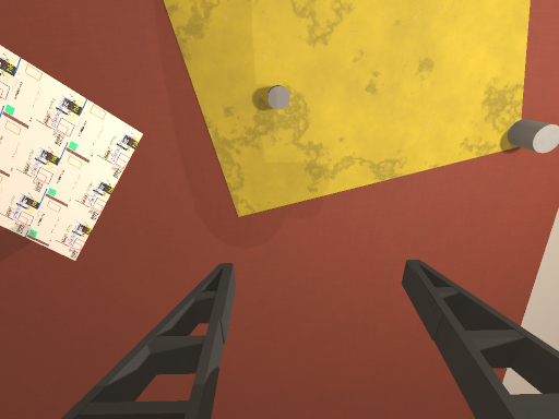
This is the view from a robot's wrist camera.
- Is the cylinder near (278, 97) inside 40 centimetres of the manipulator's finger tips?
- yes
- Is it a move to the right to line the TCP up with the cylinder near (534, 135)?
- yes
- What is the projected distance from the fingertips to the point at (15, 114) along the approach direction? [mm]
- 262 millimetres
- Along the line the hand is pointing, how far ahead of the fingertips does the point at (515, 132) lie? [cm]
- 26.8 centimetres
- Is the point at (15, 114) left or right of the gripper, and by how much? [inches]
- left: 12.0 inches
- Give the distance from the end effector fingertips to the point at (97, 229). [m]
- 0.384 metres
